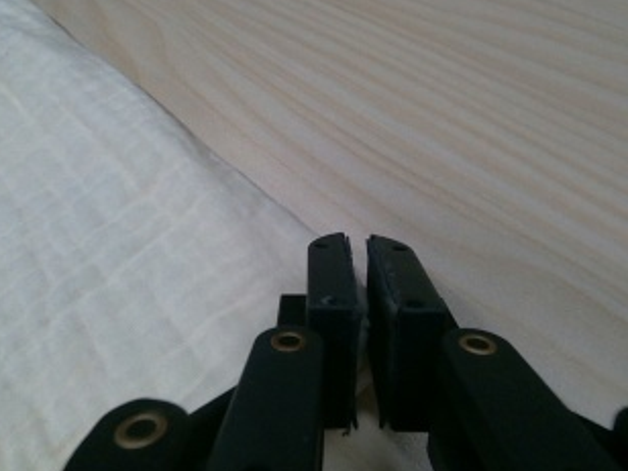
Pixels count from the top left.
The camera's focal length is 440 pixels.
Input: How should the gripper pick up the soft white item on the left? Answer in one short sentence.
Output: Pinch a fold or edge of it gently between the fingers and lift slowly.
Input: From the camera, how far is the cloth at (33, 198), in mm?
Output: Maybe 138 mm.
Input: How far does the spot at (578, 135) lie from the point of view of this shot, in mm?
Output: Approximately 139 mm.
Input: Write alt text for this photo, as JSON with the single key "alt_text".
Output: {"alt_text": "A black two-fingered gripper over a pale wood-grain surface, with a white cloth on the left."}
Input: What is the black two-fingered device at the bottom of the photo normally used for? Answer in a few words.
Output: Grasping and holding objects
